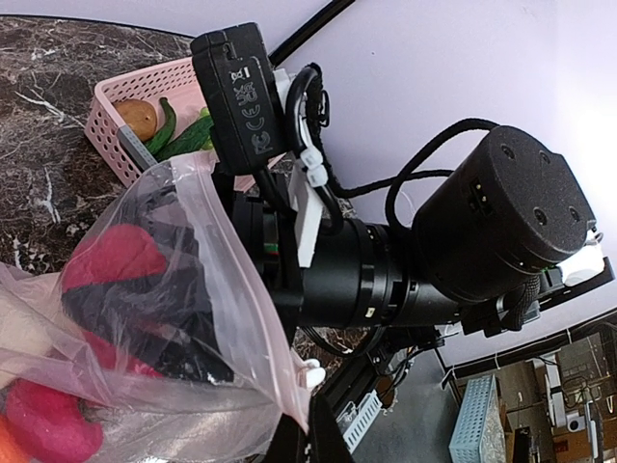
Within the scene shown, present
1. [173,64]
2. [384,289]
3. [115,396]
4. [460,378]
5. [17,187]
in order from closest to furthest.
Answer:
[384,289] < [115,396] < [17,187] < [173,64] < [460,378]

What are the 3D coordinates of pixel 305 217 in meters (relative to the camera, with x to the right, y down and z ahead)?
(0.002, -0.006, 0.132)

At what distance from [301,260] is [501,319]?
135mm

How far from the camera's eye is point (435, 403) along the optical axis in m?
0.694

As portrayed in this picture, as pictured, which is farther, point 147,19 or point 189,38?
point 189,38

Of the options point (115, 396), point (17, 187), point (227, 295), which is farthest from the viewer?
point (17, 187)

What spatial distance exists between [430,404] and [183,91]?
0.845 meters

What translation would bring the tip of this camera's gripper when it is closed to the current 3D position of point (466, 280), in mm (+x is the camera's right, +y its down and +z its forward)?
(66, -34, 32)

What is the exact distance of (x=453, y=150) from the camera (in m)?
0.682

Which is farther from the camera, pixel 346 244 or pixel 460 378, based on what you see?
pixel 460 378

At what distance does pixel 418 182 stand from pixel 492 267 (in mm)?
689

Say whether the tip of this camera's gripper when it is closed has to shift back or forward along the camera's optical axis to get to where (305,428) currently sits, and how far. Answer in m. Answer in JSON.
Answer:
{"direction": "back", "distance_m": 0.020}

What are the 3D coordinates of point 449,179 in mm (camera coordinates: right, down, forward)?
(61, -21, 124)

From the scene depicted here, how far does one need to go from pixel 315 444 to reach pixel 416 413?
69.9 centimetres

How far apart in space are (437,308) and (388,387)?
0.496m

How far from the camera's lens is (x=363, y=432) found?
0.480 m

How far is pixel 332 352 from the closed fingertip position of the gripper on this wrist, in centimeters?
43.6

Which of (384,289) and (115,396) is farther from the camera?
(115,396)

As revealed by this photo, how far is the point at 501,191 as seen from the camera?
9.3cm

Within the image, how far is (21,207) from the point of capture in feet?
0.844

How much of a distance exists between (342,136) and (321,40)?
28.4 cm

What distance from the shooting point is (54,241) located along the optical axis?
10.87 inches

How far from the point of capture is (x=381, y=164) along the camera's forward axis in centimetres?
79.1

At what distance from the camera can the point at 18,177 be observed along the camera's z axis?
0.862 ft

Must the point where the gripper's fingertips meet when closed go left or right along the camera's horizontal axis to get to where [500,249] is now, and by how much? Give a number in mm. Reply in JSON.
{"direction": "right", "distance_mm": 67}

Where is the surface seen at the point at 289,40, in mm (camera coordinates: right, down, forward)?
(-29, -538, 818)

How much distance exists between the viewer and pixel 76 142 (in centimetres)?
33.2
